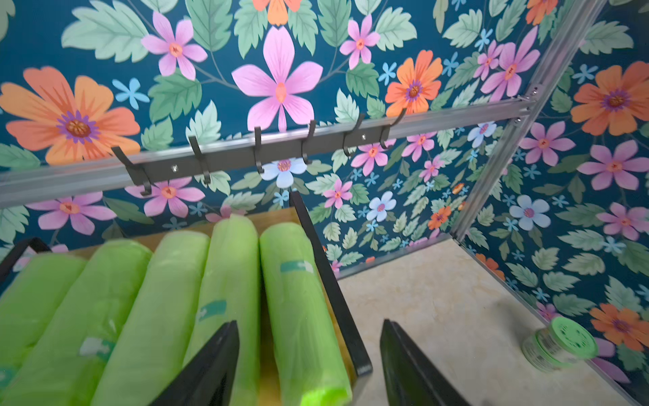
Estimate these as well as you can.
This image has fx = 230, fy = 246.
Question: Say whether the black hook rail seen at column 245, row 154 is located less than 56 centimeters from the camera that shot this.
Answer: Yes

Question: Identify whichever of the green rolls seen at column 175, row 298 and pixel column 496, row 55 lies farther from the camera.
Answer: Pixel column 496, row 55

Question: From the camera, how far is pixel column 248, row 322 (cm)?
Answer: Approx. 15.7 centimeters

